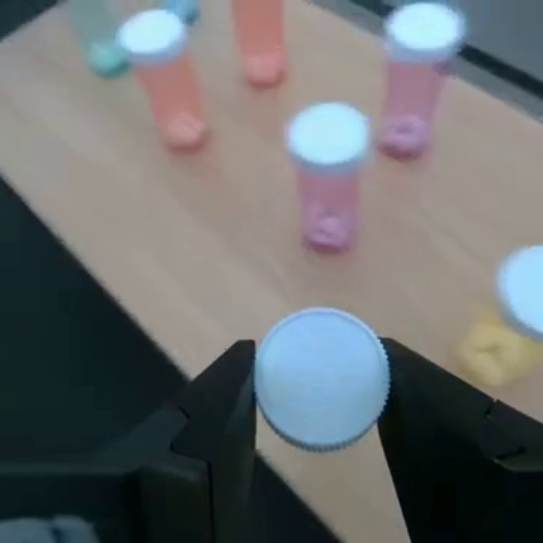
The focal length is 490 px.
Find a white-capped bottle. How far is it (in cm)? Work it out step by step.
Pixel: (322, 379)
Edges: (322, 308), (322, 451)
Size in pixels = 451 − 308 = 143 px
True size ≈ 2.7 cm
Depth = focal length × true size / size in pixels = 490 × 2.7 / 143 = 9.3 cm
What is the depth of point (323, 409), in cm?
9.1
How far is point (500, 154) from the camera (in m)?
0.220
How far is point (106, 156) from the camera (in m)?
0.247
